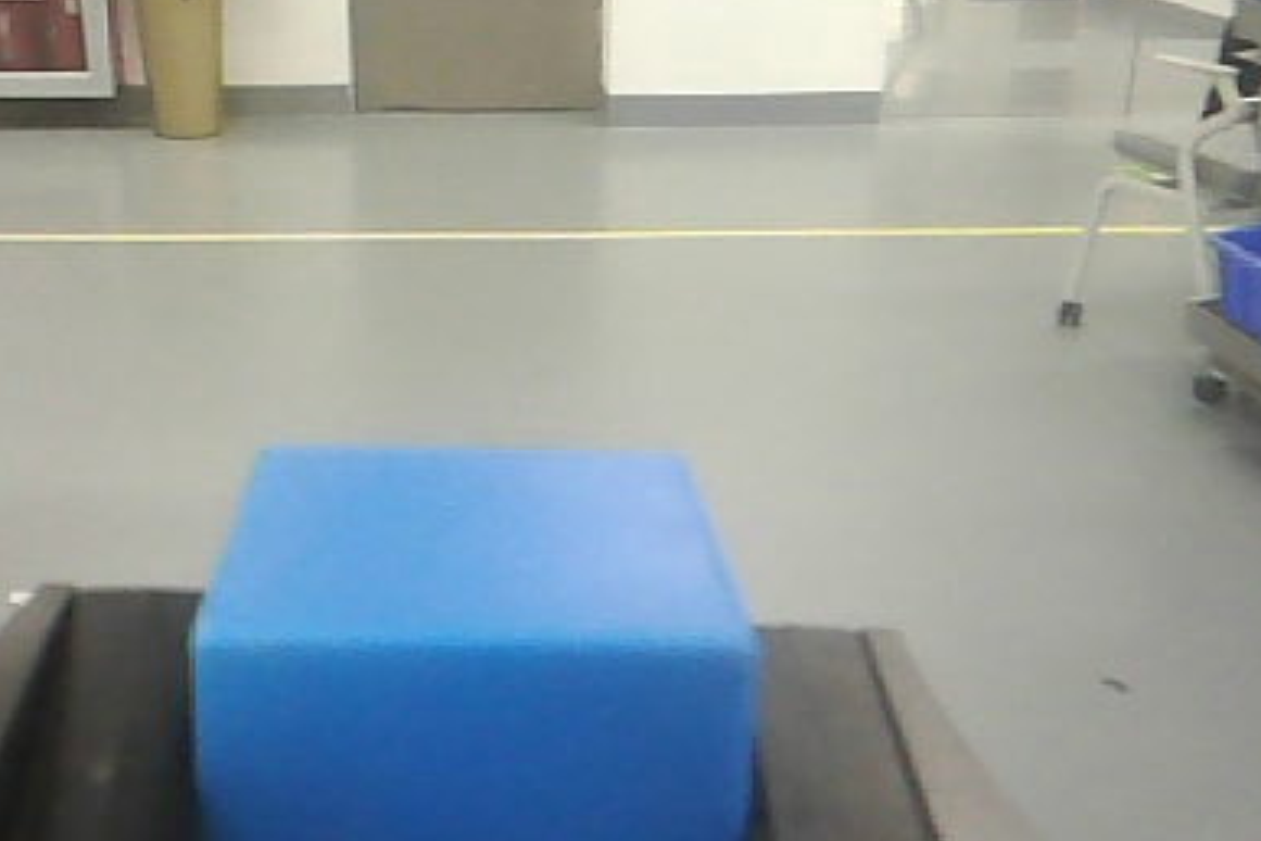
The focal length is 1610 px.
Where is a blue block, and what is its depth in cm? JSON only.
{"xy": [480, 660], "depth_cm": 8.9}
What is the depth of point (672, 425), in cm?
280.8
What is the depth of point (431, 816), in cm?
9.2
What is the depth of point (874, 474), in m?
2.606
